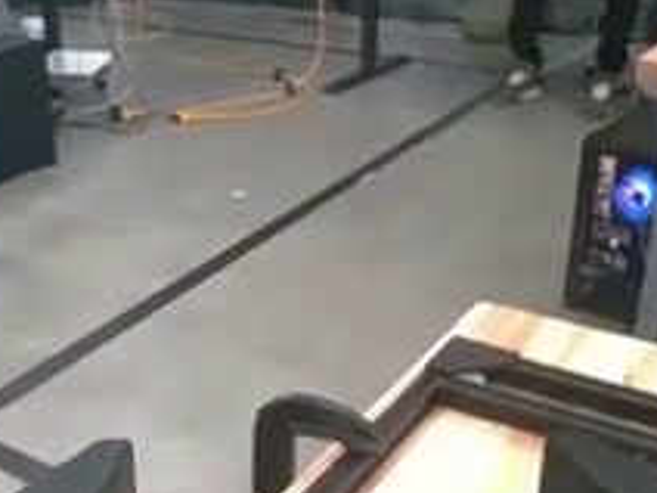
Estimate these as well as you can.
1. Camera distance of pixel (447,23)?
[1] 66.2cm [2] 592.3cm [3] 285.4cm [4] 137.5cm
[2] 592.3cm
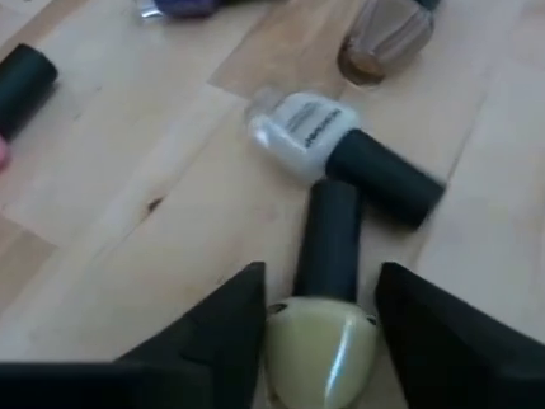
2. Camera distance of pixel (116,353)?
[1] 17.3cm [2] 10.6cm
[2] 10.6cm
